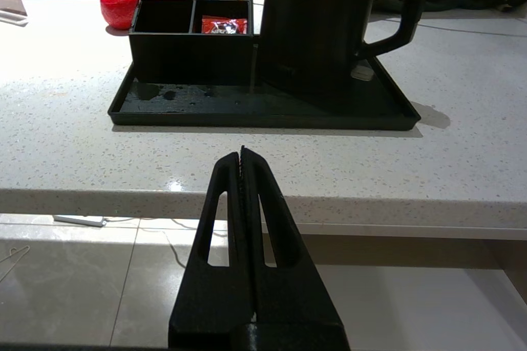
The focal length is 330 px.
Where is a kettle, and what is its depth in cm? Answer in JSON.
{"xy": [313, 47], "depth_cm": 38.2}
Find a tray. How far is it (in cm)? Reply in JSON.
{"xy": [370, 107], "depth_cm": 38.0}
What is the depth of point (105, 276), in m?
1.078
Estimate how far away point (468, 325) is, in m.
0.601
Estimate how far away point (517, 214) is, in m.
0.296
